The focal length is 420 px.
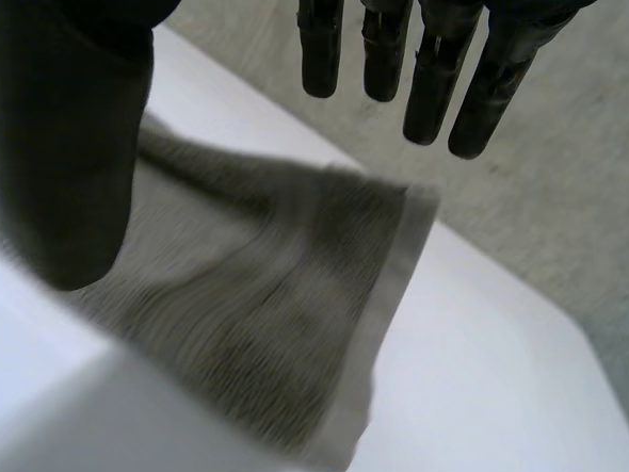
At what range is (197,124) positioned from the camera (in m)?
0.449

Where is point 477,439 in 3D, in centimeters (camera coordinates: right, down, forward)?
(11.0, 13.7, 28.3)

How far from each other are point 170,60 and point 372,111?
0.970 feet

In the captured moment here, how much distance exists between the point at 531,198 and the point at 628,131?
0.136 metres

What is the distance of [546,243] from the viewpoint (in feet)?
1.997

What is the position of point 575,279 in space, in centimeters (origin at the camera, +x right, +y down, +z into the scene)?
(37.8, 6.3, 61.1)

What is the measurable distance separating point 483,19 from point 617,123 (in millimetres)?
216

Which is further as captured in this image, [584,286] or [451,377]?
[584,286]

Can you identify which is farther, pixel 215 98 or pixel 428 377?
pixel 215 98

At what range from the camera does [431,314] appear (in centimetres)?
39.0

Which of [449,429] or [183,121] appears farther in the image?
[183,121]

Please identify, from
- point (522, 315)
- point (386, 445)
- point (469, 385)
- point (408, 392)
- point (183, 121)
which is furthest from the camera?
point (522, 315)

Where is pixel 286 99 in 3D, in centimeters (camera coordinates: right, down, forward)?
(-4.5, -21.7, 66.6)

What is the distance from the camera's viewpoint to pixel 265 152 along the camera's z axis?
0.490 m

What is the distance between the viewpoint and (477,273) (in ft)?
1.822

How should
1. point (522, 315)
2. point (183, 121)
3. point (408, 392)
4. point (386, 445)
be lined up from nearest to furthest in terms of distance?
point (386, 445) → point (408, 392) → point (183, 121) → point (522, 315)

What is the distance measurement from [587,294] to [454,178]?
256 millimetres

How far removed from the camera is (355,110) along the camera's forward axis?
2.089ft

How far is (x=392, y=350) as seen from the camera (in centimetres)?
31.3

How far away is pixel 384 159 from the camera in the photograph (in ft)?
2.119

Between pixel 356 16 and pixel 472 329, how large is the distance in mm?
454

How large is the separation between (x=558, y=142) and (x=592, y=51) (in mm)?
113

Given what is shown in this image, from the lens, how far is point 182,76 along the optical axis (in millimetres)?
543
